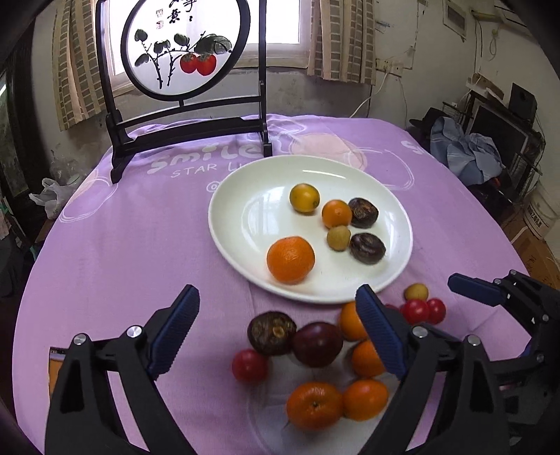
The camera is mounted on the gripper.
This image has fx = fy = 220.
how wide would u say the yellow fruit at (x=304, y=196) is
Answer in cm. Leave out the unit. 3.8
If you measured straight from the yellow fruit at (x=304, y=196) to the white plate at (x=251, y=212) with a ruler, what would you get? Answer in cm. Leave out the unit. 7.1
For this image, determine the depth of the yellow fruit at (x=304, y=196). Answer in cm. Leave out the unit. 26.2
